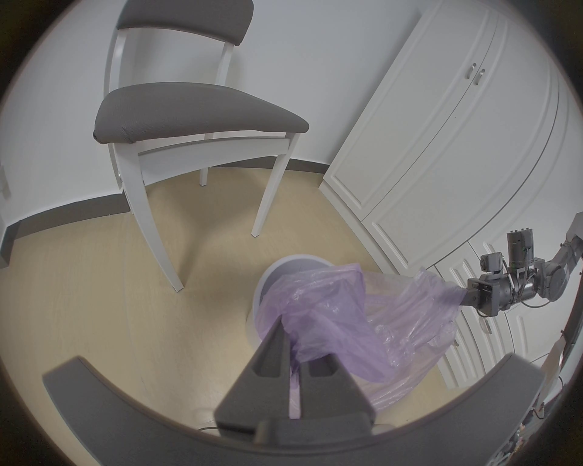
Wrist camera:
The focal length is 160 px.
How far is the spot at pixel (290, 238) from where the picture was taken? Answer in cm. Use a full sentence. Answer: Seen from the camera, the spot at pixel (290, 238) lies at a depth of 68.4 cm.
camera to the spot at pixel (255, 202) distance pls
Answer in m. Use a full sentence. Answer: From the viewpoint of this photo, the spot at pixel (255, 202) is 0.742 m away.
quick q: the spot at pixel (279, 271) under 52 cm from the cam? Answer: Yes
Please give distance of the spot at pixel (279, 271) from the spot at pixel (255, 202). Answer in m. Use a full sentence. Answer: The direct distance between the spot at pixel (279, 271) and the spot at pixel (255, 202) works out to 0.511 m.
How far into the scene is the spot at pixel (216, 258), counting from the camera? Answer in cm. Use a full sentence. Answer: The spot at pixel (216, 258) lies at roughly 49.6 cm from the camera.
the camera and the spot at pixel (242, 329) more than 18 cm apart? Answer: Yes
